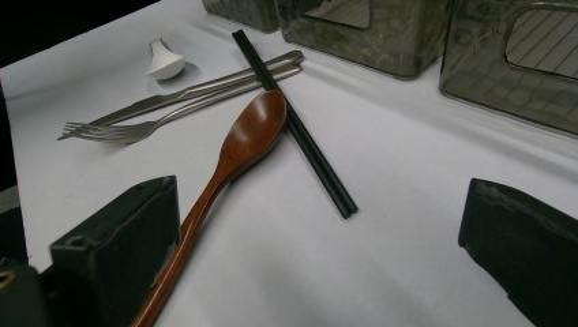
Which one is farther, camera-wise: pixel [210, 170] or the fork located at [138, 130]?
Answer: the fork located at [138, 130]
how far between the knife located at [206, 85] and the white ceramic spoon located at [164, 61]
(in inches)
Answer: roughly 2.6 in
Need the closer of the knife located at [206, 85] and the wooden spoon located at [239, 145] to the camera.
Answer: the wooden spoon
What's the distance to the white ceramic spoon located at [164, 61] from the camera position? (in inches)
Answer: roughly 11.5 in
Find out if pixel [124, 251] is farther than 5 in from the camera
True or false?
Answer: false
